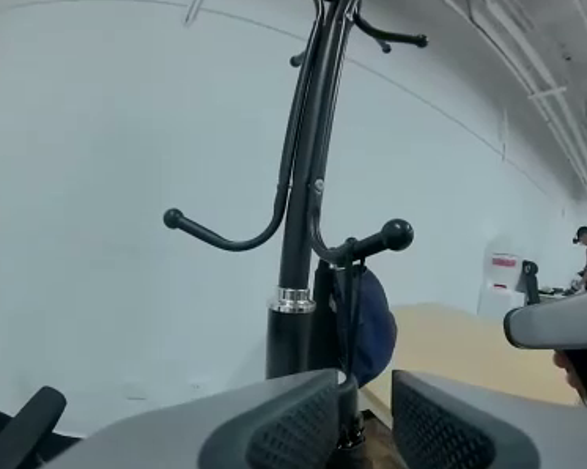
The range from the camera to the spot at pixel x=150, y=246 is 105 cm.
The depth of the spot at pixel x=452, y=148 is 163 cm.
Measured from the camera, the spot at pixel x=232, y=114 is 116 cm away.
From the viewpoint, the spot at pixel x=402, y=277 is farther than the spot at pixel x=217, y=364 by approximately 33 cm.
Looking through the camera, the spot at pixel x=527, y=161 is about 207 cm away.
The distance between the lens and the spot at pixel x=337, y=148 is 134 cm.
